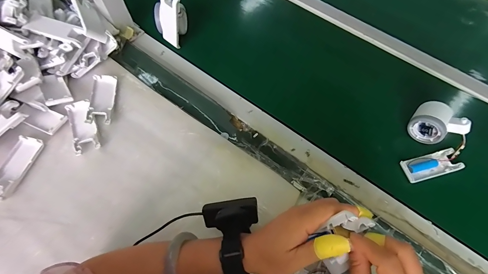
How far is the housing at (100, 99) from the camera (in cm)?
45.8
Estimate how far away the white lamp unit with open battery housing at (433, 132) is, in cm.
43.5
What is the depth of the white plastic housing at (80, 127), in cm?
43.3
